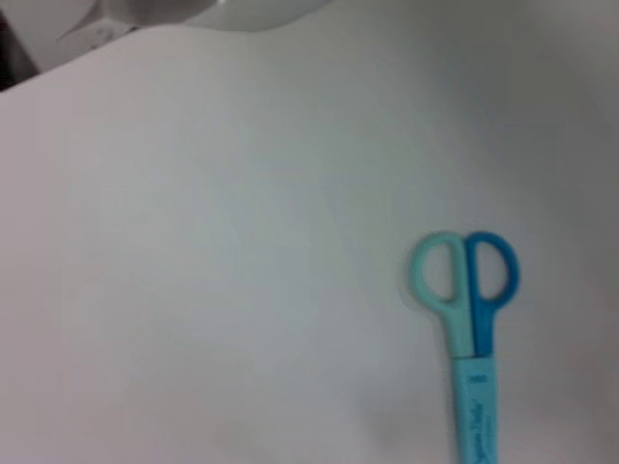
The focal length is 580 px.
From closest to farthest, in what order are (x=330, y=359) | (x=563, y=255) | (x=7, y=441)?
(x=7, y=441) → (x=330, y=359) → (x=563, y=255)

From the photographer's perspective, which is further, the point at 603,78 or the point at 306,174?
the point at 603,78

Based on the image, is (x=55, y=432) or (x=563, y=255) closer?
(x=55, y=432)

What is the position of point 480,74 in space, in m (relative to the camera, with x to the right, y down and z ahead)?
(0.077, -0.074, 0.276)

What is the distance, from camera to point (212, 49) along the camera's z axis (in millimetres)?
243

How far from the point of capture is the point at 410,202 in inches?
10.24

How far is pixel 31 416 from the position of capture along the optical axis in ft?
0.697

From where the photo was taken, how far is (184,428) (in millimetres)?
226

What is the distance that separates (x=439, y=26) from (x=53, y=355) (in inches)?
8.47

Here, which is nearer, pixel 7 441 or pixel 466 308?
pixel 7 441

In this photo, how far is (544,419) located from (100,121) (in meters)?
0.229

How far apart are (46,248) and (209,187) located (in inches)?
2.53

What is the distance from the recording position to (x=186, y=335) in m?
0.229

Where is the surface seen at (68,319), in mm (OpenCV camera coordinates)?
(-92, 32, 218)

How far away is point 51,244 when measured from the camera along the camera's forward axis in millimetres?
220

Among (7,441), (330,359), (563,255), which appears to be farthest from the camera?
(563,255)

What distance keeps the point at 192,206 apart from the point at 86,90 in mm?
60

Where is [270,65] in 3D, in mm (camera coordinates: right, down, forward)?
(-19, -71, 249)

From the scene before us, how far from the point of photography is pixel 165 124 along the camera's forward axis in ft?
0.771

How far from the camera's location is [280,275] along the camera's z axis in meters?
0.241

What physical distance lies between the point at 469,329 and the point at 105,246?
155 millimetres

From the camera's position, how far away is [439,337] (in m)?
0.258

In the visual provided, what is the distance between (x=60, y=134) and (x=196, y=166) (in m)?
0.051
